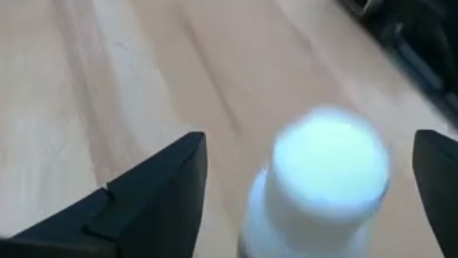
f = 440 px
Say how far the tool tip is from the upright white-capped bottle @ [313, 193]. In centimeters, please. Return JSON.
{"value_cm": 1.7}
